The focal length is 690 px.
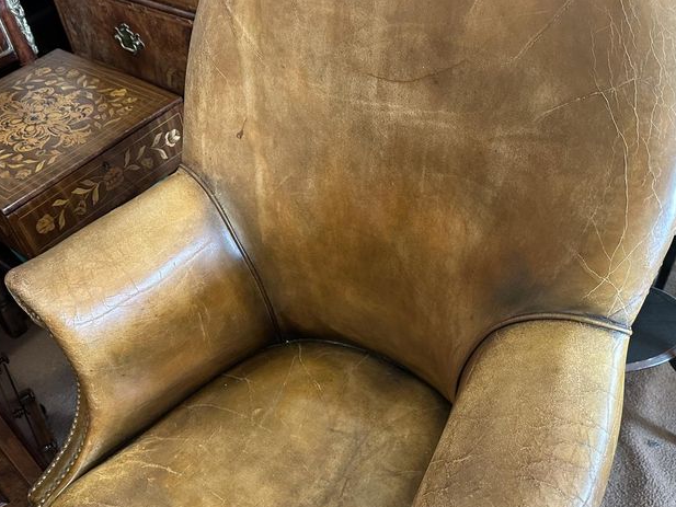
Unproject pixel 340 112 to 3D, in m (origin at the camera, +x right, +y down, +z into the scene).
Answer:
(0.00, -0.19, 0.94)

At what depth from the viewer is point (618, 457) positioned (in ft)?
5.03

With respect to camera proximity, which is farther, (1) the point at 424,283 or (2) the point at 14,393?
(2) the point at 14,393

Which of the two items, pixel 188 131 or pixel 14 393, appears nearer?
pixel 188 131

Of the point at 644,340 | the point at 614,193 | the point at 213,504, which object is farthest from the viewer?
the point at 644,340

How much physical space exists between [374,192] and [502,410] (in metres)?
0.37

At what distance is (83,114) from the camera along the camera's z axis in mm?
1637

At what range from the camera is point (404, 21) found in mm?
846

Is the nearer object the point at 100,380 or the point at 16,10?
the point at 100,380

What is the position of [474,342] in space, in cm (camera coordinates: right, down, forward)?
(17, 11, 87)

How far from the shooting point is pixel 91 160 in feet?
4.98

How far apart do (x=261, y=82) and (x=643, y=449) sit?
3.86 feet

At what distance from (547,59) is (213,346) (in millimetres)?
635

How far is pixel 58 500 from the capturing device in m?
0.96

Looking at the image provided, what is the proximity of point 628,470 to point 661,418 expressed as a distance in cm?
17

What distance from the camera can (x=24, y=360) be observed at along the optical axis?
6.29 feet

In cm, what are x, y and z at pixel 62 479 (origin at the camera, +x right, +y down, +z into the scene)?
(-39, 32, 98)

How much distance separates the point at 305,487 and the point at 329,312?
0.94 feet

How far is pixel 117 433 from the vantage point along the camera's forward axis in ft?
3.32

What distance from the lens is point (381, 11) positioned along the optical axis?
86 cm

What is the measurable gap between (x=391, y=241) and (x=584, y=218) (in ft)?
0.94

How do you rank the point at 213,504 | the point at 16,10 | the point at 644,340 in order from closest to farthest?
the point at 213,504
the point at 644,340
the point at 16,10

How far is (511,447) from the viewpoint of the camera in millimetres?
663
